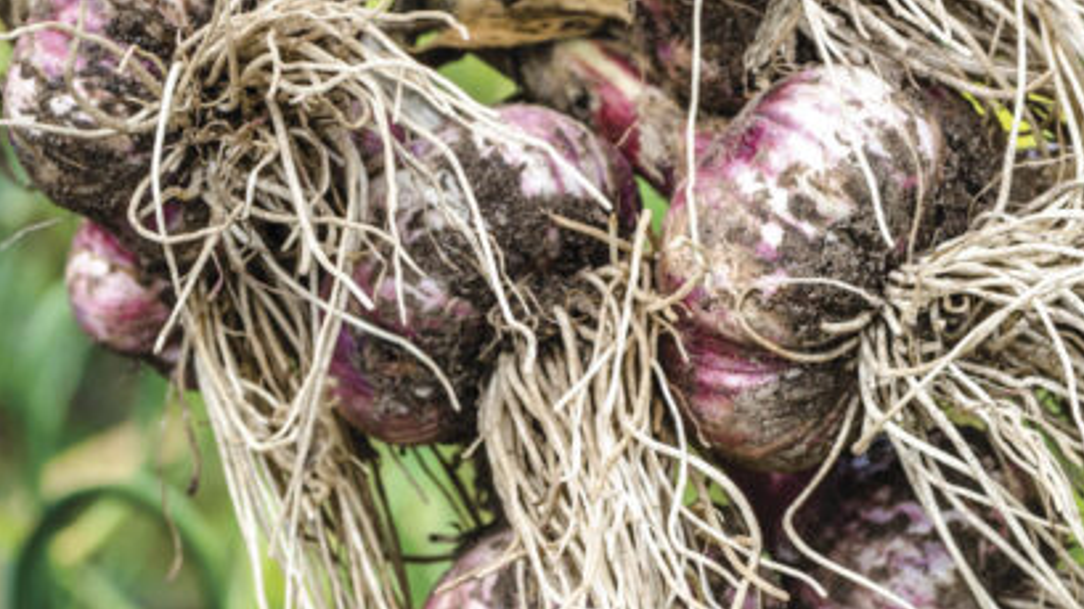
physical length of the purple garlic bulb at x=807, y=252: 6 cm
